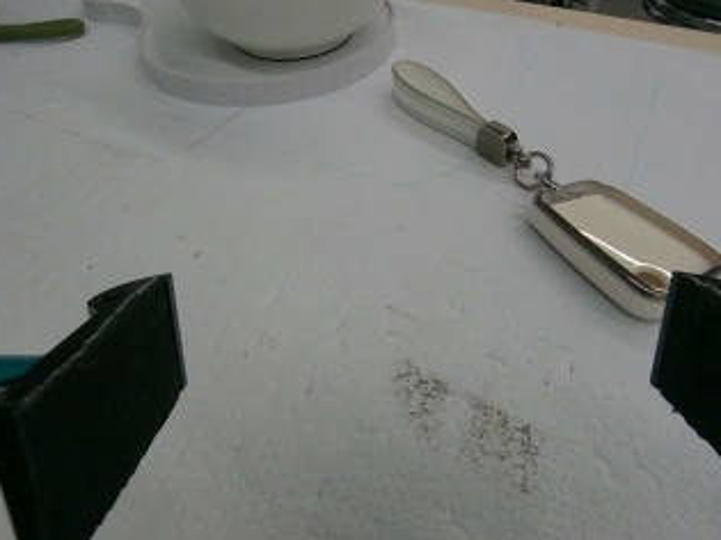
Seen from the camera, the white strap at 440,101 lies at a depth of 24.6 cm.
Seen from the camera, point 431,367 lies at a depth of 16.7 cm.
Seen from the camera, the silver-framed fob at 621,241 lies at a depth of 18.2 cm.
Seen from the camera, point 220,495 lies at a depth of 14.2 cm.
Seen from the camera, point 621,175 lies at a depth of 22.9 cm.
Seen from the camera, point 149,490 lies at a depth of 14.4 cm.
